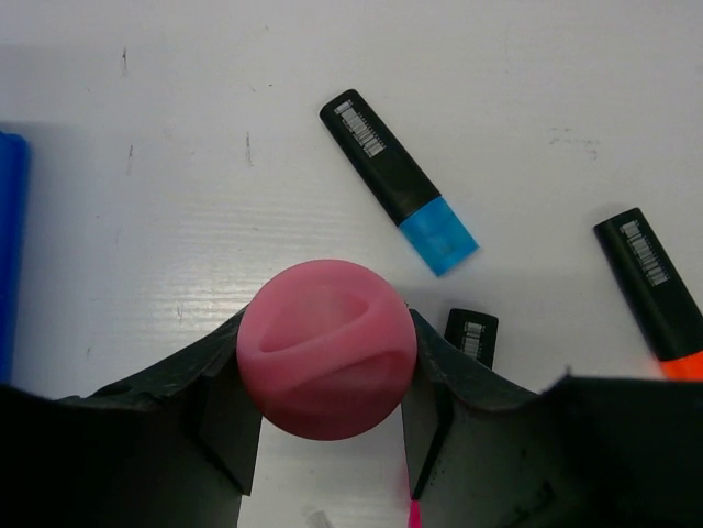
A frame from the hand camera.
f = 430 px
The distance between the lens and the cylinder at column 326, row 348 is 10.1 cm.
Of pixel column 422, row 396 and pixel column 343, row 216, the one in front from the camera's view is pixel column 422, row 396.
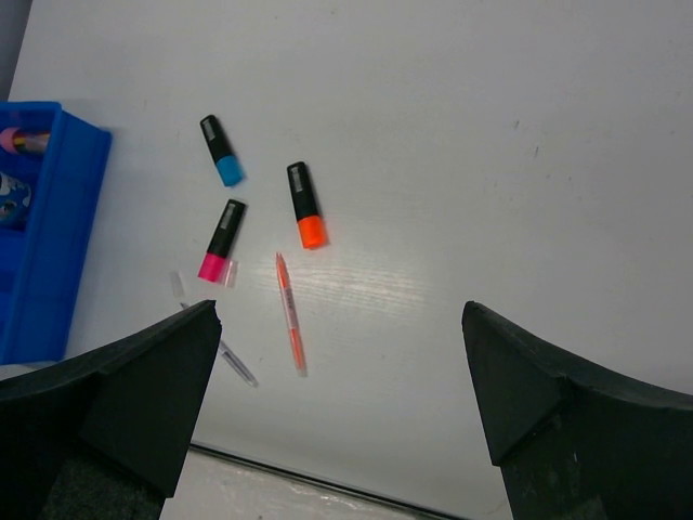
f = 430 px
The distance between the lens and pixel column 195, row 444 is 50.3 cm.
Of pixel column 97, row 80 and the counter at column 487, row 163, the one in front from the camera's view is the counter at column 487, row 163.
